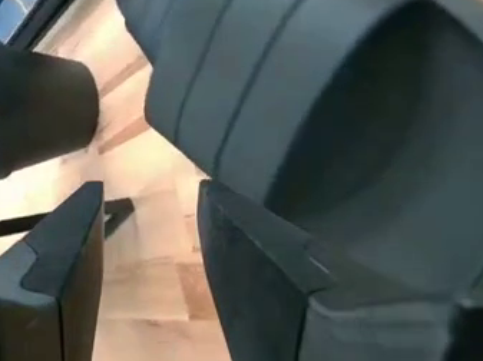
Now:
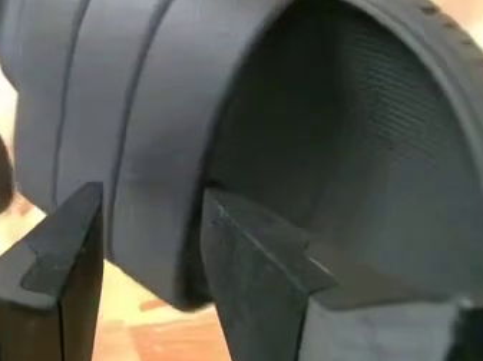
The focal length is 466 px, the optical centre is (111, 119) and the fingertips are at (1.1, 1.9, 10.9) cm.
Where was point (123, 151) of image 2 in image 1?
[240, 110]
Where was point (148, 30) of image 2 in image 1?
[285, 13]
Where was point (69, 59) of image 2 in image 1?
[214, 28]
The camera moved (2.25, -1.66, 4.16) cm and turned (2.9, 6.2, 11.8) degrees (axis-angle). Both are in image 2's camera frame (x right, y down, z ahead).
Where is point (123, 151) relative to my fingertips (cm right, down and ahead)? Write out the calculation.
Match in image 1: (240, 110)
Lens distortion: small
Without the rotation = (240, 110) rotated by (-2.9, -6.2, -11.8) degrees = (185, 113)
Parallax in x = 185 - 123 = 62 px
Pixels from centre = 185 - 111 = 74 px
Depth = (focal length * move right - pixels from centre * move ahead) / parallax = (466 * 2.25 - 74 * 4.16) / 62 = (1048.5 - 307.84) / 62 = 740.66 / 62 = 11.9 cm
Right of the camera = (x - centre x) * depth / focal length = (123 - 111) * 11.9 / 466 = 0.3 cm
Down from the camera = (y - centre y) * depth / focal length = (151 - 119) * 11.9 / 466 = 0.8 cm
Offset = (right, down, depth) - fingertips = (0.3, 0.8, 11.9) - (1.1, 1.9, 10.9) = (-0.8, -1.1, 1.0) cm
Between the fingers? maybe
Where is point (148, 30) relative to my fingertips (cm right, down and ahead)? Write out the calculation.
Match in image 1: (285, 13)
Lens distortion: small
Without the rotation = (285, 13) rotated by (-2.9, -6.2, -11.8) degrees = (207, 13)
Parallax in x = 207 - 148 = 59 px
Pixels from centre = 207 - 111 = 96 px
Depth = (focal length * move right - pixels from centre * move ahead) / parallax = (466 * 2.25 - 96 * 4.16) / 59 = (1048.5 - 399.36) / 59 = 649.14 / 59 = 11.0 cm
Right of the camera = (x - centre x) * depth / focal length = (148 - 111) * 11.0 / 466 = 0.9 cm
Down from the camera = (y - centre y) * depth / focal length = (30 - 119) * 11.0 / 466 = -2.1 cm
Offset = (right, down, depth) - fingertips = (0.9, -2.1, 11.0) - (1.1, 1.9, 10.9) = (-0.2, -4.0, 0.1) cm
Between the fingers? no
